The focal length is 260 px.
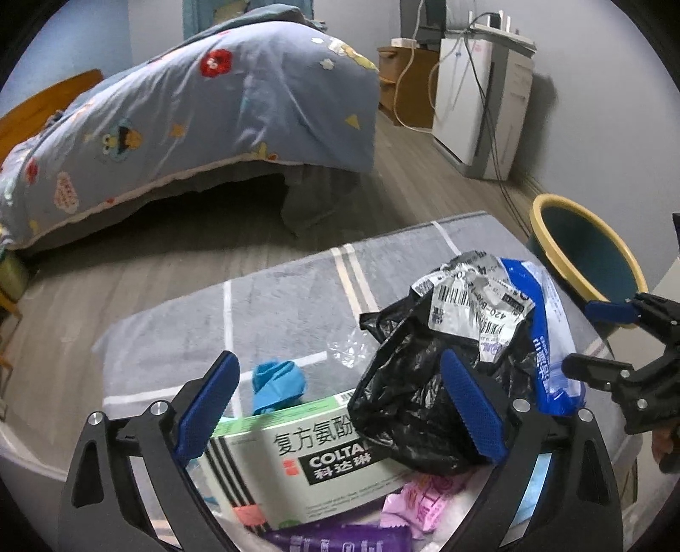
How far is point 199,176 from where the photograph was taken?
542 mm

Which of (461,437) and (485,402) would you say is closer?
(485,402)

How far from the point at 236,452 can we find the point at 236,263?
542 mm

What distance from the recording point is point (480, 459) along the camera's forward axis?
99 millimetres

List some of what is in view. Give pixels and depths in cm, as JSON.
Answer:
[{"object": "green-white medicine box", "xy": [314, 450], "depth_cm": 11.5}, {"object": "wooden cabinet", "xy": [404, 85], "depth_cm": 110.5}, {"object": "grey striped mat", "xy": [289, 297], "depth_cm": 23.9}, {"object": "white appliance", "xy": [480, 106], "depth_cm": 66.5}, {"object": "blue patterned quilt", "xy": [221, 98], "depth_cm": 41.1}, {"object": "black plastic bag", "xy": [407, 403], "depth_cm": 12.0}]

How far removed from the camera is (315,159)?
513 mm

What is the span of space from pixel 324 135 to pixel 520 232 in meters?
0.644

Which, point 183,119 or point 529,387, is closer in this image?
point 529,387

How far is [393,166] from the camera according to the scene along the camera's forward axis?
0.917 metres

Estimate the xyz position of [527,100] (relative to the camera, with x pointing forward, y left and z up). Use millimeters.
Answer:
(606, -696, 672)

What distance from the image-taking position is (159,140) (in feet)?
1.451

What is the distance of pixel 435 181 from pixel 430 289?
2.764 ft

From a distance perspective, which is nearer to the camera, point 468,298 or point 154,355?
point 468,298

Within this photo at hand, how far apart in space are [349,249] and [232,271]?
1.313 feet

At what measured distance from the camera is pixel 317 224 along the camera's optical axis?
677 mm

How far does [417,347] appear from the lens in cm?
13.3

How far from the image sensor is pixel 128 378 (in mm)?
175

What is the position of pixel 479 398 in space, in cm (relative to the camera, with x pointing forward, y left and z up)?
(7.4, -4.8, -4.1)
